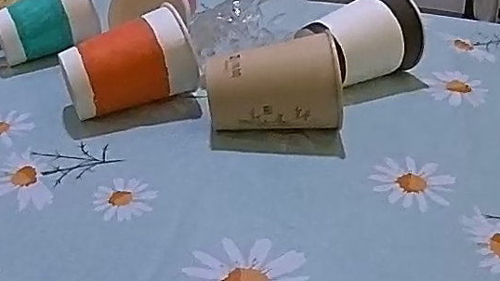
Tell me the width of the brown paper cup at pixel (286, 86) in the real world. For the brown paper cup at pixel (286, 86), the width is 5.6 centimetres.
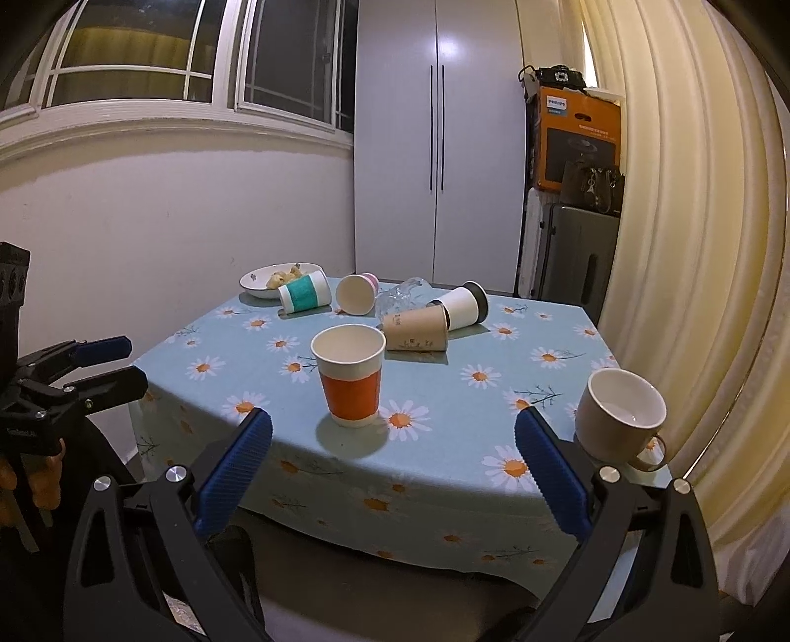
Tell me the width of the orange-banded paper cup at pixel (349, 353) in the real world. For the orange-banded paper cup at pixel (349, 353), the width is 5.8 centimetres.
